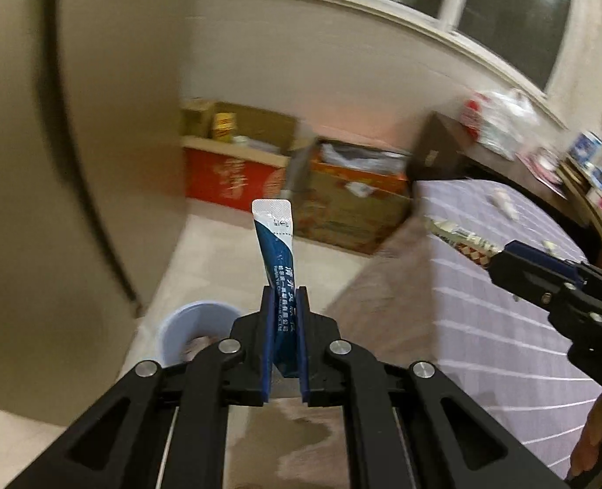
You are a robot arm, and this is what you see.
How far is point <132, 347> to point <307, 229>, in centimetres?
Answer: 82.4cm
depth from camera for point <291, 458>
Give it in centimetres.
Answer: 41.9cm
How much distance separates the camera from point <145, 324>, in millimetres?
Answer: 781mm
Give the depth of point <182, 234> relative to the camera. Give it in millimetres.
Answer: 1041mm
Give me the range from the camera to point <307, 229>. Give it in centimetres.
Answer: 114.8cm
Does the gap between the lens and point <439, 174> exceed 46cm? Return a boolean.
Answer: true
